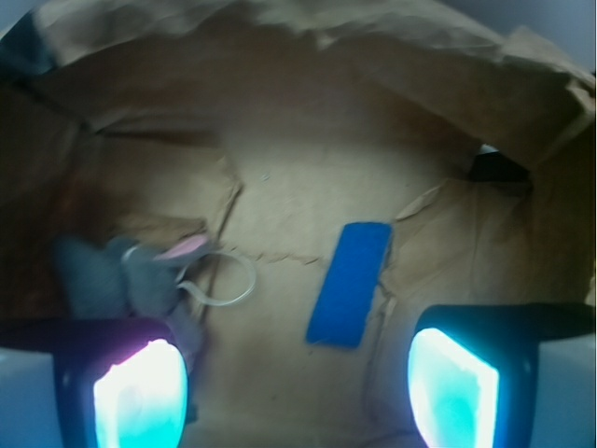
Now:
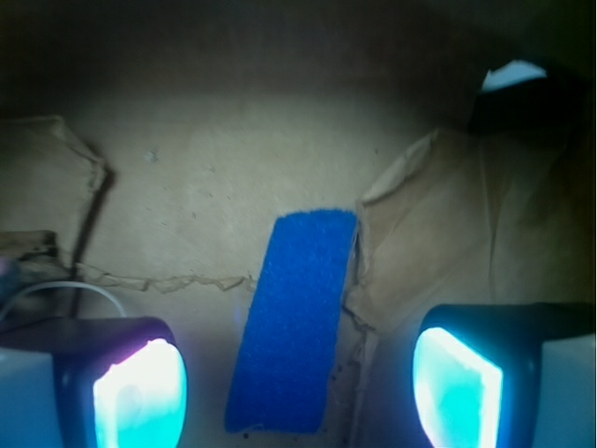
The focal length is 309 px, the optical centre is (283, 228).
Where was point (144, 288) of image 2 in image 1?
[257, 259]
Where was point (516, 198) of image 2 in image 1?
[492, 224]
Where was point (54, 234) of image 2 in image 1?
[205, 221]
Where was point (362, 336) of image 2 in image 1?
[387, 298]
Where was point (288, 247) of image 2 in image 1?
[350, 242]
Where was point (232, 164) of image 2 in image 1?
[316, 186]
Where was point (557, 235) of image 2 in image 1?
[514, 250]
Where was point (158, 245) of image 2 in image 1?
[267, 232]
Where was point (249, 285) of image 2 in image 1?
[321, 262]
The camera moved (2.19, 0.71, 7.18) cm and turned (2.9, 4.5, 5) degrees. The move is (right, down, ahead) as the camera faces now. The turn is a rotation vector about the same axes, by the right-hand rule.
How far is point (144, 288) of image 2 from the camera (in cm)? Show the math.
In image 1: (257, 259)
Lens distortion: small
Corrected for the turn = (257, 259) rotated by (-2.9, -4.5, -5) degrees = (236, 279)
Disparity in x = 236 - 144 = 92 px
Pixels from centre = 236 - 283 = -47 px
Depth = (focal length · move right - pixels from centre · move ahead) / disparity = (309 · 2.19 - (-47) · 7.18) / 92 = (676.71 - (-337.46)) / 92 = 1014.17 / 92 = 11.0 cm
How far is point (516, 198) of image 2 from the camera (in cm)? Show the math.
In image 1: (492, 224)
Lens distortion: too large to triangulate
Depth by eye ≈ 10.1 cm
